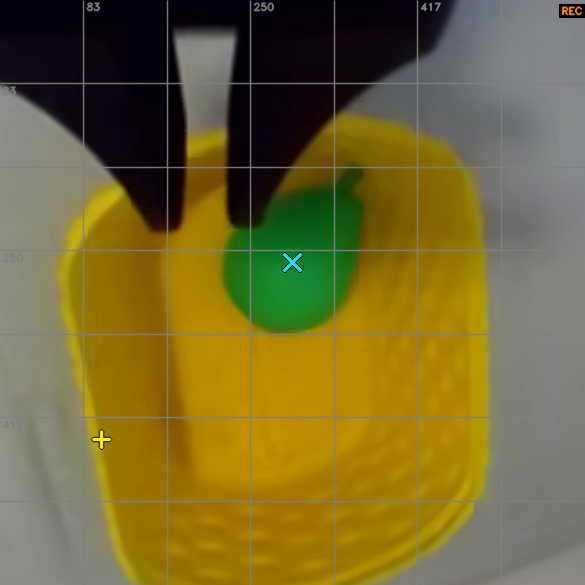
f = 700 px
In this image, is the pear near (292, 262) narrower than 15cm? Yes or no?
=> Yes
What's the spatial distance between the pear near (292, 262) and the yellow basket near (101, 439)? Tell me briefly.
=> Around 13.6cm, point to point.
